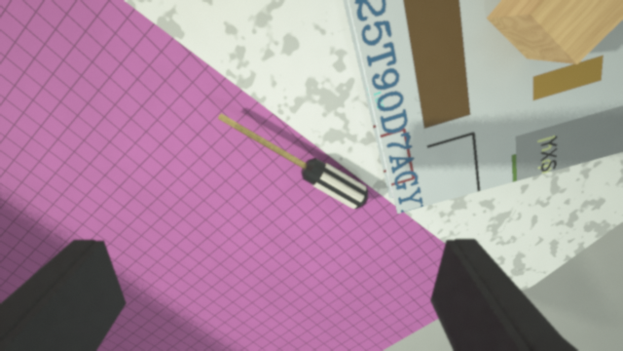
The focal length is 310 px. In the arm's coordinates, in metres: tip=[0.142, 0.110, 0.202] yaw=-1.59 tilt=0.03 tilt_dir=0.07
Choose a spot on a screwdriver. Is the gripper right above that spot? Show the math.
Screwdriver: pixel (314, 172)
Where the gripper would land: (292, 144)
Offset right in the image ≈ 0.014 m
Offset up in the image ≈ -0.011 m
Image right, in the arm's axes = (cos(yaw), sin(yaw)) = (cos(-1.59), sin(-1.59)) = (-0.019, -1.000)
Image up, in the arm's axes = (-sin(yaw), cos(yaw)) = (1.000, -0.019)
Move = offset right * image right + offset up * image up = 0.014 * (-0.019, -1.000) + (-0.011) * (1.000, -0.019) = (-0.011, -0.014) m
Target = tip + move = (0.142, 0.110) + (-0.011, -0.014) = (0.131, 0.096) m
Distance to move = sqrt((-0.011)^2 + (-0.014)^2) = 0.018 m
Lined up (within 0.02 m)? 0.018 < 0.02, so yes
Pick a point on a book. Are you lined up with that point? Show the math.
Book: pixel (476, 99)
Where the gripper would land: (292, 144)
Offset right in the image ≈ 0.096 m
Offset up in the image ≈ 0.033 m
Image right, in the arm's axes = (cos(yaw), sin(yaw)) = (cos(-1.59), sin(-1.59)) = (-0.019, -1.000)
Image up, in the arm's axes = (-sin(yaw), cos(yaw)) = (1.000, -0.019)
Move = offset right * image right + offset up * image up = 0.096 * (-0.019, -1.000) + 0.033 * (1.000, -0.019) = (0.031, -0.097) m
Target = tip + move = (0.142, 0.110) + (0.031, -0.097) = (0.173, 0.013) m
Distance to move = sqrt(0.031^2 + (-0.097)^2) = 0.102 m
Lined up (within 0.02 m)? 0.102 >= 0.02, so no
